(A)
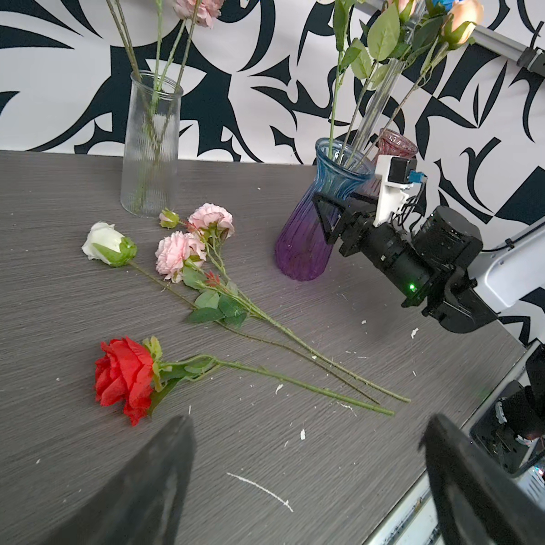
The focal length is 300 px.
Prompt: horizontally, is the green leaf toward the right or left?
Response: right

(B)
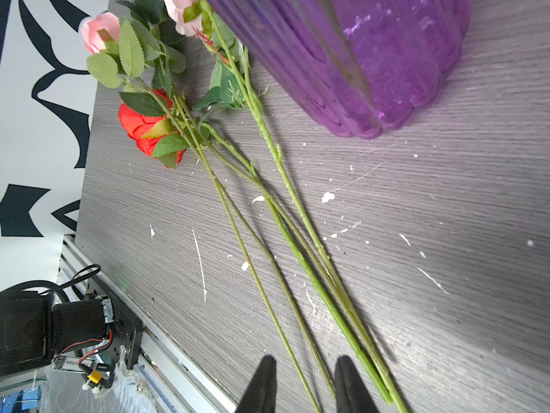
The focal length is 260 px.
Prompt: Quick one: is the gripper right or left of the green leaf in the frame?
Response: right

